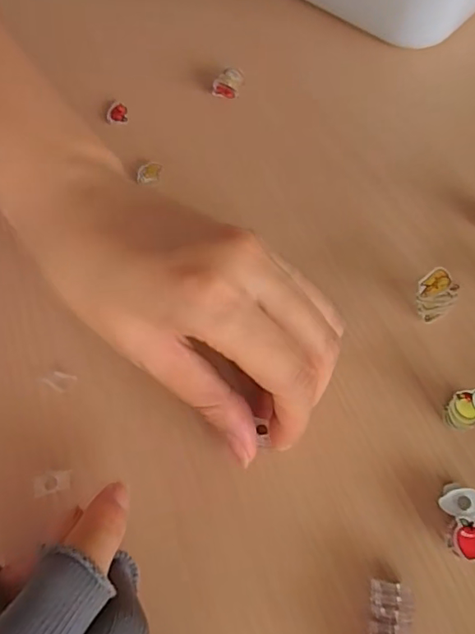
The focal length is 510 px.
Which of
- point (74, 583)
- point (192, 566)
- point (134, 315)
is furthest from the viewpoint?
point (192, 566)

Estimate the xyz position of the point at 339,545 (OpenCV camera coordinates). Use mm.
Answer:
(39, 82, 201)

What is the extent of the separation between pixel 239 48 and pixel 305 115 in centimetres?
7.6

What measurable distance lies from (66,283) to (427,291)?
14.3 centimetres

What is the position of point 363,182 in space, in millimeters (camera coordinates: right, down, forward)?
(66, -72, 257)

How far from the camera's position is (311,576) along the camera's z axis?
198mm

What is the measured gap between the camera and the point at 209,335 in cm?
16.9

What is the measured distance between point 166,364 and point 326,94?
18.5cm

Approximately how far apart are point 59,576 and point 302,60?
27.7cm

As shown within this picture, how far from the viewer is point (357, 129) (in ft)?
0.883

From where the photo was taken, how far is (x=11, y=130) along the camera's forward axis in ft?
0.665

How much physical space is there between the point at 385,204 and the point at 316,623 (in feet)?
0.588

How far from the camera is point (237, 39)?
0.309 m

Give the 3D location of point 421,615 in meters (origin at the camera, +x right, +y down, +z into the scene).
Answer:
(0.065, 0.102, 0.191)

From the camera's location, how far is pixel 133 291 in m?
0.177

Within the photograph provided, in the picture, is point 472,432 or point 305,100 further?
point 305,100

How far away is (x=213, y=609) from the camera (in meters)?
0.197

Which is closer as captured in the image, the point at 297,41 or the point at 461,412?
the point at 461,412

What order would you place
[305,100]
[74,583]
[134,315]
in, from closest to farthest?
[74,583]
[134,315]
[305,100]

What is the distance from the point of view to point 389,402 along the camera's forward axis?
8.54 inches

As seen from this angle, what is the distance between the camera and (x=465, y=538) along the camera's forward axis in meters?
0.184

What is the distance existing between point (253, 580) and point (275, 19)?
309mm

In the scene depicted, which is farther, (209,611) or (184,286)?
(209,611)
